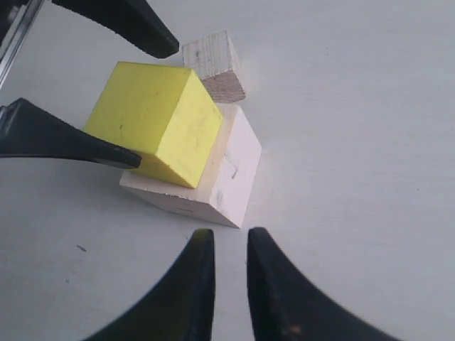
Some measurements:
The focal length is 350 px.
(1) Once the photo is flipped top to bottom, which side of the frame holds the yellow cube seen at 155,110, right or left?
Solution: left
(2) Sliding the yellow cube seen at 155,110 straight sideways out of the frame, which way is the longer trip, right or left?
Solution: right
